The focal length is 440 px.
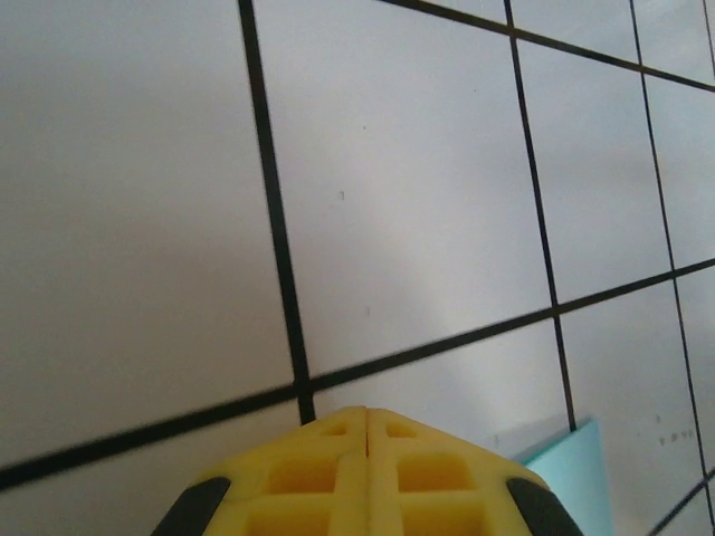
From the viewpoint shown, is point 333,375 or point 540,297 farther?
point 540,297

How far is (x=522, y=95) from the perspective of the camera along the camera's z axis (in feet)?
0.509

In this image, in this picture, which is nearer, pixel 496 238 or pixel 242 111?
pixel 242 111

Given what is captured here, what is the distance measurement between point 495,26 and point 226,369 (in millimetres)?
141

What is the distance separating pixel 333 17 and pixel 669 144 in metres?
0.196

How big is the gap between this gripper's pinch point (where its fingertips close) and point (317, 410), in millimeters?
13

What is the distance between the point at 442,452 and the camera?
0.072 meters

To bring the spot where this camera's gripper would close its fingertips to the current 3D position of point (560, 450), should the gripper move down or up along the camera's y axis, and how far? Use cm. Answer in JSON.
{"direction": "down", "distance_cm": 2.7}

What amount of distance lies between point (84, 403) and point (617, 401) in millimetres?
181

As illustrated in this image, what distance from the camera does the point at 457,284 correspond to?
0.425 ft

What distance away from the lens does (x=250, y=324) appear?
9.5 centimetres

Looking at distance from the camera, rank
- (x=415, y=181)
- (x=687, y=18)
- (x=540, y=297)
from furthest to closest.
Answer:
(x=687, y=18), (x=540, y=297), (x=415, y=181)

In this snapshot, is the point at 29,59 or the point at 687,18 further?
the point at 687,18

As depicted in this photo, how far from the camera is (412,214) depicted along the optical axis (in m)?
0.122

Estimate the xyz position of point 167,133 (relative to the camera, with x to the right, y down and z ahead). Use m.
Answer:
(-0.038, -0.028, 0.088)

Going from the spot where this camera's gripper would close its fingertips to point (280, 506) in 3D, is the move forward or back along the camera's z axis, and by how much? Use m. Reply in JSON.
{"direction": "back", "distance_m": 0.035}

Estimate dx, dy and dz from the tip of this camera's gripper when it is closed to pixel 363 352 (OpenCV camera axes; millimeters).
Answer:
(1, -14, 16)

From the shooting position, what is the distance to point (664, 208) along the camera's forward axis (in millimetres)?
211

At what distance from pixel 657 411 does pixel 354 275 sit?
0.541ft

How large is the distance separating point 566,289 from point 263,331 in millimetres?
116

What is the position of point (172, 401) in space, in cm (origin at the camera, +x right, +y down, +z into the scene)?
(-3.5, 2.5, 8.5)

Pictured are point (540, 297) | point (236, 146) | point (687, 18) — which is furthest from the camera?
point (687, 18)

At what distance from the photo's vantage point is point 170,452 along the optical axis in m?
0.084

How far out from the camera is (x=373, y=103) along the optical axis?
11.8cm

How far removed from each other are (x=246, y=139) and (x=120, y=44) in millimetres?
29

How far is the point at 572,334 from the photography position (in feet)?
0.523

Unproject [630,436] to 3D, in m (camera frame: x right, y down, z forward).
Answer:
(0.111, 0.067, 0.176)
